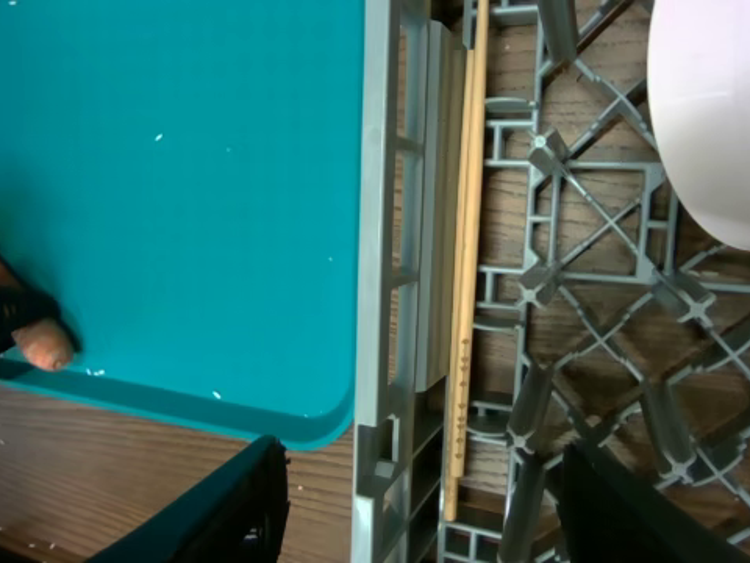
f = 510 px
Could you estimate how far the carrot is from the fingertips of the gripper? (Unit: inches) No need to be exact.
15 in
